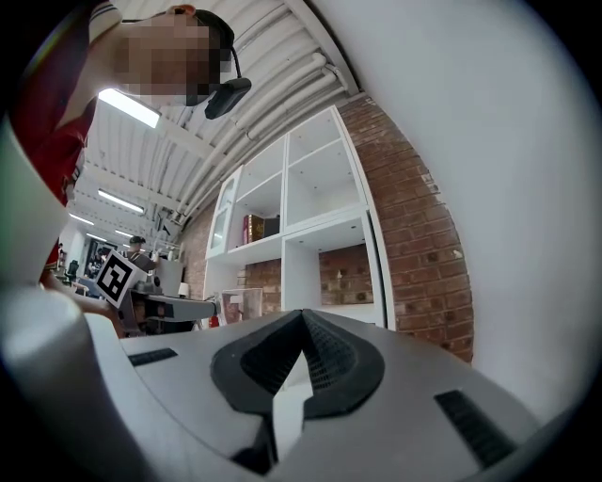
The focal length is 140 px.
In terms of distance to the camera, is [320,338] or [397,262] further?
[397,262]

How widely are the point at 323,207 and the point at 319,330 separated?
0.69 metres

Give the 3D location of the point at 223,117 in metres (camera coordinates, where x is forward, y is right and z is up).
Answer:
(1.306, -0.971, 1.515)

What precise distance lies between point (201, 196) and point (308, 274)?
2.50 meters

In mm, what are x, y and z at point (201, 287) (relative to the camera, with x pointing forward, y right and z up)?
(1596, -1316, -636)

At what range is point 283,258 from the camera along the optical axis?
464mm

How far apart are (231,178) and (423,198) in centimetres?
121.0

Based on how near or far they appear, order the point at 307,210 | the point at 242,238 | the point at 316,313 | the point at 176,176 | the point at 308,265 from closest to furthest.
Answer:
the point at 316,313, the point at 308,265, the point at 307,210, the point at 242,238, the point at 176,176

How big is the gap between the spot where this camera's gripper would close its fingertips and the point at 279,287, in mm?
785

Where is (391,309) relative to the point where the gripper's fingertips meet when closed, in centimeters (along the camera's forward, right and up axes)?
(14.4, 19.5, -9.3)

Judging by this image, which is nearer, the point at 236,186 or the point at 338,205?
the point at 338,205

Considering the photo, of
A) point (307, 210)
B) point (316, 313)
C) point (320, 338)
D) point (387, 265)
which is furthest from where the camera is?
point (307, 210)

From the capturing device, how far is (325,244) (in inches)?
21.20

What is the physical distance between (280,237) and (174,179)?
3138mm

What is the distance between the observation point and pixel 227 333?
6.3 cm

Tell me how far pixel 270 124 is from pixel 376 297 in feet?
5.30

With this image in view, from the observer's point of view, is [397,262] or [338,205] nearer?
[397,262]

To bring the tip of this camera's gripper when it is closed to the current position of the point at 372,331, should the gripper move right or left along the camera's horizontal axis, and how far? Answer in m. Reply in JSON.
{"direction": "right", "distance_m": 0.046}

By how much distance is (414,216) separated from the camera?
0.52 metres

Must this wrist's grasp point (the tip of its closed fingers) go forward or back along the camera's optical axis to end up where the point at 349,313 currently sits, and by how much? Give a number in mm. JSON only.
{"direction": "forward", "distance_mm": 234}

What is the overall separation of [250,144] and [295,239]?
152.8 cm

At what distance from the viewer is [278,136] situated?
4.411ft

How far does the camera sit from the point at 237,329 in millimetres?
69

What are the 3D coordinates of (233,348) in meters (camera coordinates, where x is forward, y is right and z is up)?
(0.050, -0.030, -0.048)

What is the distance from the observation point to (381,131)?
0.72m

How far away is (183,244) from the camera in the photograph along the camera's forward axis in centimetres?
290.9

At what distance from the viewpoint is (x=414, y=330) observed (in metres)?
0.41
